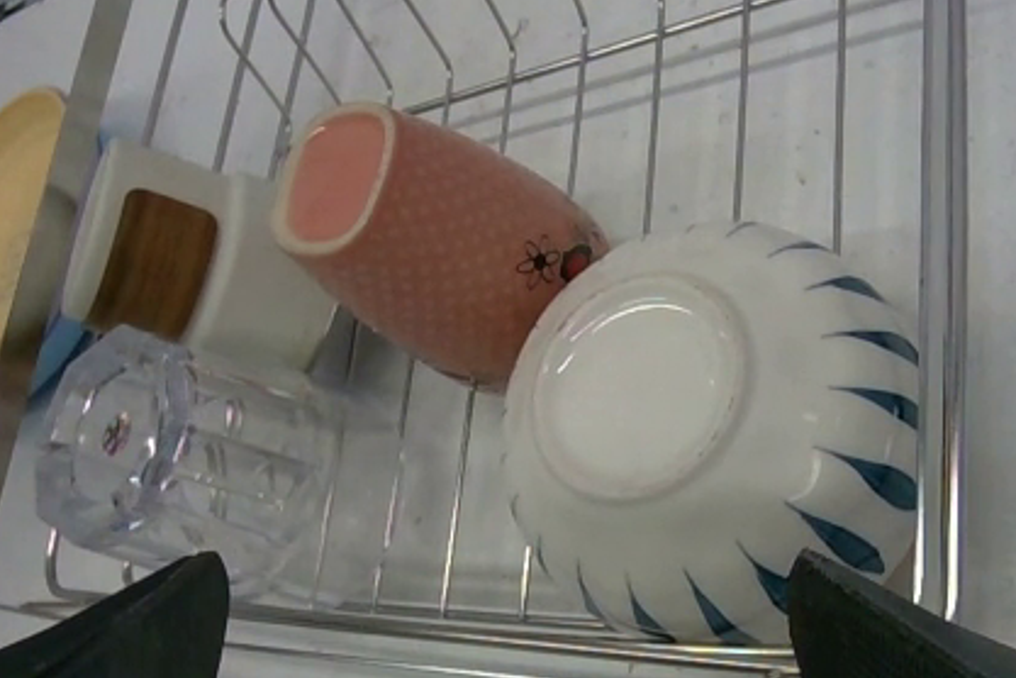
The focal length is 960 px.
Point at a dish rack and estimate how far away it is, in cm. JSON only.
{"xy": [702, 28], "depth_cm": 33.7}
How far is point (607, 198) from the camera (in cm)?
34.0
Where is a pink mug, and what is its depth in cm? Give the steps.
Pixel: (437, 237)
Edges: (369, 325), (484, 147)
Apparent size = √((484 − 369)² + (325 − 147)²) = 212 px
Actual size ≈ 5.6 cm
Distance from the camera = focal length × actual size / apparent size = 960 × 5.6 / 212 = 25.4 cm
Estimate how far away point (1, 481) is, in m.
0.326
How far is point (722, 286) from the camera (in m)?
0.214
